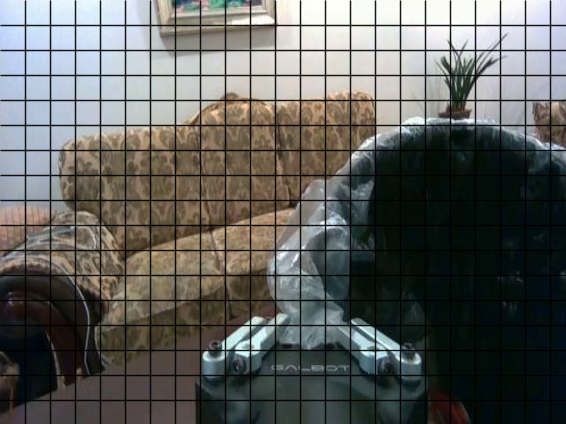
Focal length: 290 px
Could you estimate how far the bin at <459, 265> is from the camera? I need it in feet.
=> 0.8 feet
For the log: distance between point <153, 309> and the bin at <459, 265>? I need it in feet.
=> 4.0 feet
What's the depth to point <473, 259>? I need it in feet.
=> 0.8 feet
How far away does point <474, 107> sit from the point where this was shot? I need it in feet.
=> 9.7 feet
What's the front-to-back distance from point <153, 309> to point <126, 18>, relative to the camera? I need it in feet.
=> 2.0 feet
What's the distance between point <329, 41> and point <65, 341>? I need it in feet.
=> 7.2 feet
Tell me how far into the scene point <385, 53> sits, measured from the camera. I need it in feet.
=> 8.2 feet
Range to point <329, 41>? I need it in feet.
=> 7.5 feet
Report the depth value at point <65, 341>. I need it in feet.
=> 3.7 feet
